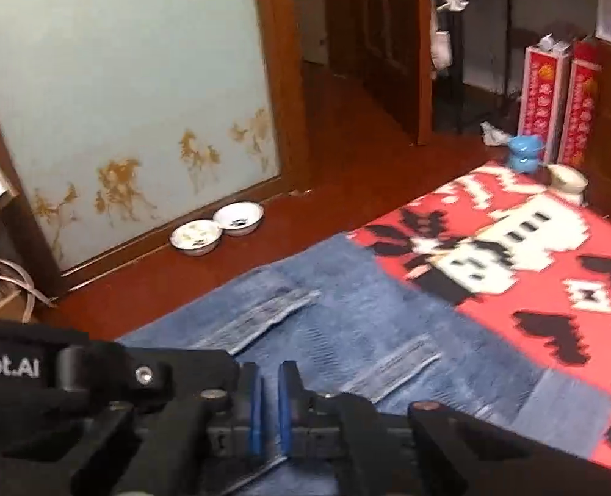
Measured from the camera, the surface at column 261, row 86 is 114cm away.
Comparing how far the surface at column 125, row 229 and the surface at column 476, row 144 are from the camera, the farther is the surface at column 476, row 144.
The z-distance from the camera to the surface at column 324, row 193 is 133cm.
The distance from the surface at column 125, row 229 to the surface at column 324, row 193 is 58cm.
